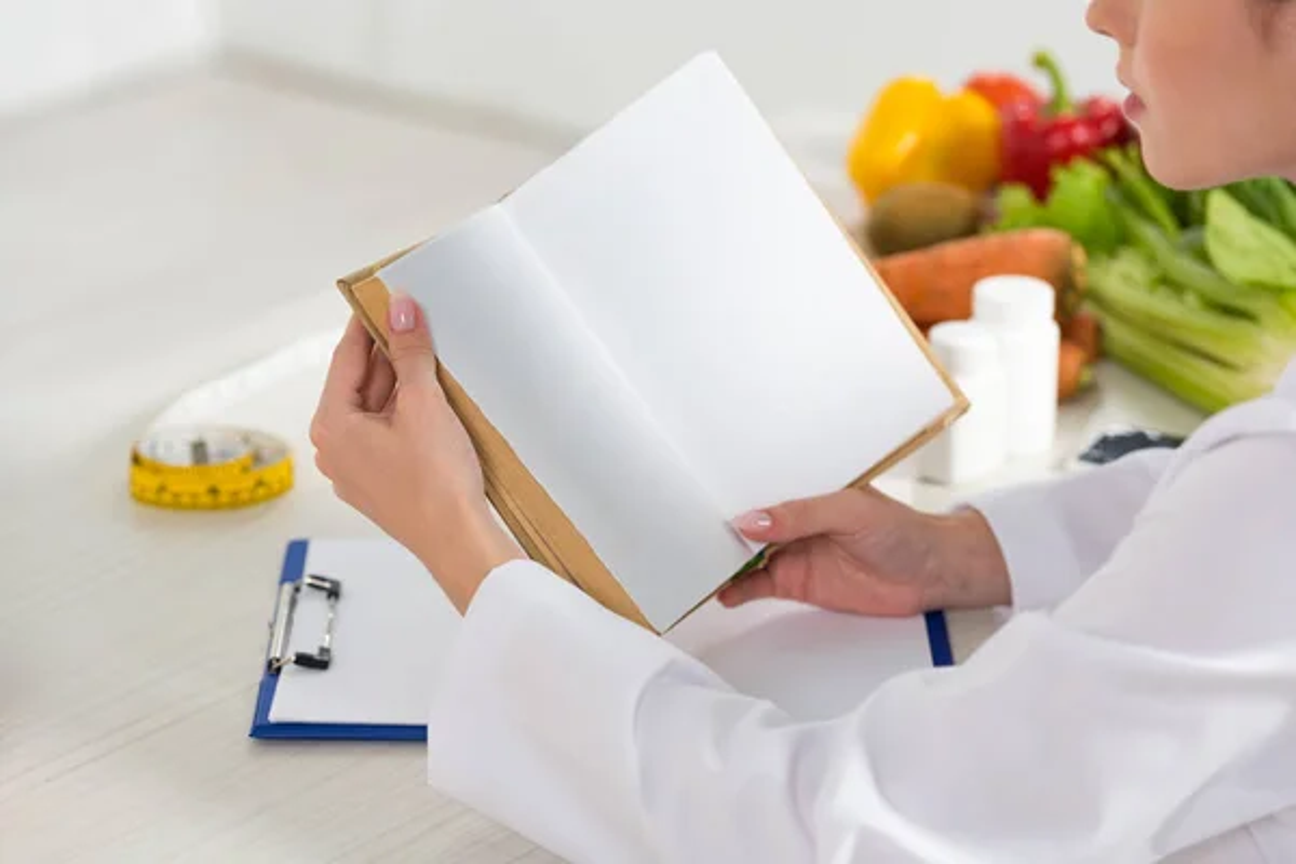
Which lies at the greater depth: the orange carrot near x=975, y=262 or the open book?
The orange carrot

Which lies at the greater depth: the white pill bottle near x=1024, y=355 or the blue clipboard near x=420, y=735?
The white pill bottle

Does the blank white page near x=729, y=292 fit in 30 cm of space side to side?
Yes

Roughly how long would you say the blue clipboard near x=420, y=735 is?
32 cm

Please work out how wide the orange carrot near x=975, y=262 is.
4 cm

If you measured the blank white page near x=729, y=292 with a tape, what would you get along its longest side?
19 cm

